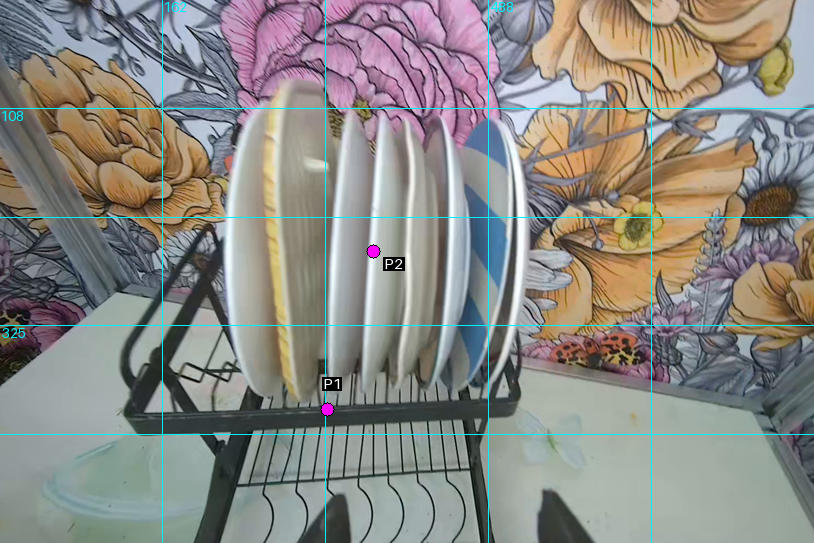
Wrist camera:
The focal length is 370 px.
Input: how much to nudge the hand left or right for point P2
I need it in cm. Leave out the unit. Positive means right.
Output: -3.6
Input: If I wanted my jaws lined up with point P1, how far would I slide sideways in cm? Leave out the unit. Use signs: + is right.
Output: -7.6
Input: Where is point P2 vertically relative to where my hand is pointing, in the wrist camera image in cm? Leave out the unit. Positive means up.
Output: 2.2
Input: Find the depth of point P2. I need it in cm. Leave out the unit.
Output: 19.7
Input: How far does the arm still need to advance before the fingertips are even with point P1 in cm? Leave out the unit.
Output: 13.0
